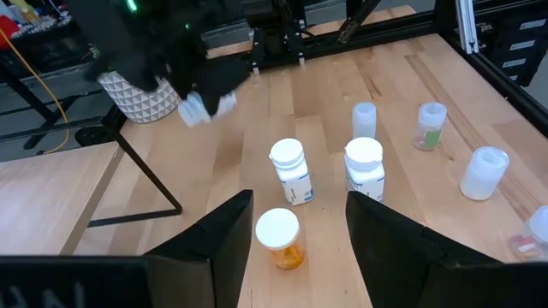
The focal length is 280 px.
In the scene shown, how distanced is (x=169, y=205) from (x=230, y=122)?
0.653 ft

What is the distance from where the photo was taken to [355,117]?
0.399 m

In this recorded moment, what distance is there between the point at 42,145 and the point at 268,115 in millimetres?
2349

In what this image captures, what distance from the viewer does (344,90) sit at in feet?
1.761

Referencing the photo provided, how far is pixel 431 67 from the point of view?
1.734 feet

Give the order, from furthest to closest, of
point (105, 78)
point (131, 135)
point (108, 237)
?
point (131, 135), point (105, 78), point (108, 237)

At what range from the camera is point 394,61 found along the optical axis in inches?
22.41

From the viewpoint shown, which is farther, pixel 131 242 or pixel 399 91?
pixel 399 91

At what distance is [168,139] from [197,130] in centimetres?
6.1

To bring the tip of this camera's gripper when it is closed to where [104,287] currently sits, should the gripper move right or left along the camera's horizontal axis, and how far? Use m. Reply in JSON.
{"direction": "left", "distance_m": 0.032}

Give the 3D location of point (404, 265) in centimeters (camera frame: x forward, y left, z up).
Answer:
(6.7, -3.1, -2.6)

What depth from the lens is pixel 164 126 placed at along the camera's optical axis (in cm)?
58.8

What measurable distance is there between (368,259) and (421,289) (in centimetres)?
2.6

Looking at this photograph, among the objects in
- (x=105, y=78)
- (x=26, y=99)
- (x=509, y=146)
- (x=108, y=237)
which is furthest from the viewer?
(x=26, y=99)

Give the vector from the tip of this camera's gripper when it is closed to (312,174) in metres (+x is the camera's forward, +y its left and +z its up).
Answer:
(0.300, -0.044, -0.007)

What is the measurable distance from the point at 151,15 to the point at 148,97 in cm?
34.6

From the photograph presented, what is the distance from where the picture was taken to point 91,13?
232 millimetres

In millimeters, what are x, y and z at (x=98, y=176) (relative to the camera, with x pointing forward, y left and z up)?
(275, 178, -20)

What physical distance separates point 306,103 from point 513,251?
1.221 ft

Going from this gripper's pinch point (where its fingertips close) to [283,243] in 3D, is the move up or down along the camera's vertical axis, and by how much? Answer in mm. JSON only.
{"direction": "down", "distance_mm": 66}

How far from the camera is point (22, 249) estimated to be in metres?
0.228

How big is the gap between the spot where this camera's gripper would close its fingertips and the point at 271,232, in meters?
0.185

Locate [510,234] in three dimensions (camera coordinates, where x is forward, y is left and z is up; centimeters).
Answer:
(29.2, -25.0, -8.3)

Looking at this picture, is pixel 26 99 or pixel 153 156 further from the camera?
pixel 26 99

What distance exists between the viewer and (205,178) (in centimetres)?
45.3

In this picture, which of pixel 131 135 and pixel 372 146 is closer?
pixel 372 146

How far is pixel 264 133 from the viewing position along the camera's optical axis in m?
0.499
